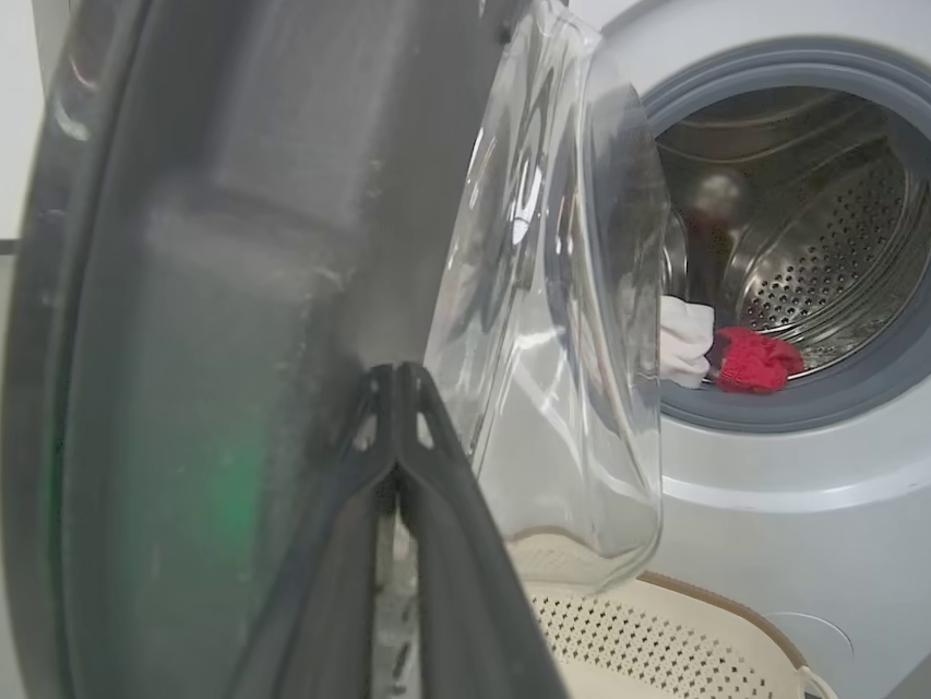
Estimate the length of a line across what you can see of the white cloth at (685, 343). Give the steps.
True size ≈ 8.9 cm
Edges: (682, 385), (688, 302)
Apparent size = sqrt((688 - 682)^2 + (385 - 302)^2) = 83 px
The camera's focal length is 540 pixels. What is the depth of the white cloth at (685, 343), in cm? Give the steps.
Distance = focal length * true size / apparent size = 540 * 8.9 / 83 = 57.9 cm
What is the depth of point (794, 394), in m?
0.500
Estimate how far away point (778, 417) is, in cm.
49.4
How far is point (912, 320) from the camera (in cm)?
43.6
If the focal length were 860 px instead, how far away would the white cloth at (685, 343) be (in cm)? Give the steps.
Distance = focal length * true size / apparent size = 860 * 8.9 / 83 = 92.2 cm
